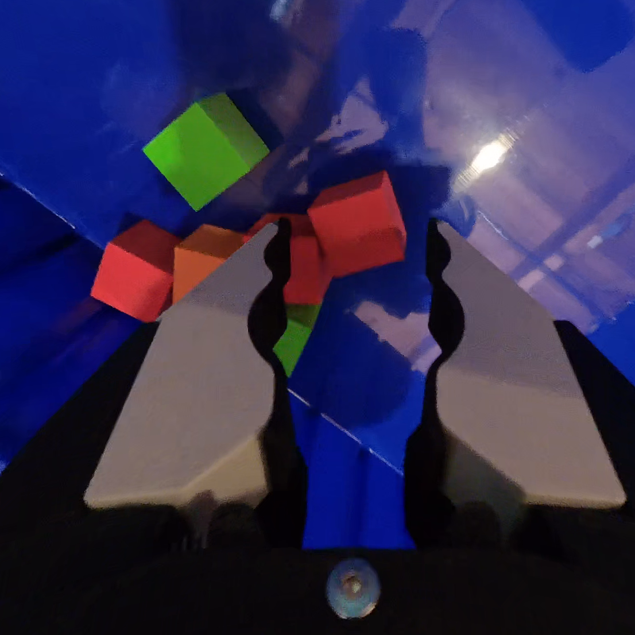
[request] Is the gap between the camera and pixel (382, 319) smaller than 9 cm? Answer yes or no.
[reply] No.
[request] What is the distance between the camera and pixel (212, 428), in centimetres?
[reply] 7.5 cm.
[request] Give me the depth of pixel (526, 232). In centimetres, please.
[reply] 16.5 cm.
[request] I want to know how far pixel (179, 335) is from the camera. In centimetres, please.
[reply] 9.2 cm.
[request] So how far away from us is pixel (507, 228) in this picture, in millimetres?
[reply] 166 mm.
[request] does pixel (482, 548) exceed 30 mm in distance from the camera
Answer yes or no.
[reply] Yes.
